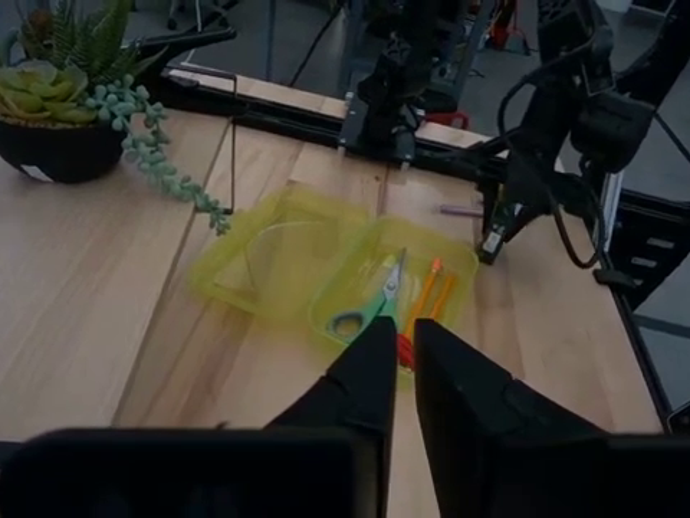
### Work out how far point (224, 184) is from the camera's viewpoint. I need it in cm.
65.6 cm

### Work out how far point (523, 56) is from the camera's viewpoint. I need it in cm.
453.5 cm

### Work out how far point (541, 403) is from the camera's viewpoint. I need it in cm.
6.5 cm

### Work out how far point (620, 325) is from the camera's viewpoint. I need it in cm.
57.9 cm

### Work out how far point (312, 158) is from the camera's viewpoint. I need it in cm.
74.9 cm

### Work out how far point (476, 333) is from the camera's viewpoint. I need it in cm.
53.0 cm

### How far away does point (242, 419) sit from the point where this was shot in cm?
41.0 cm

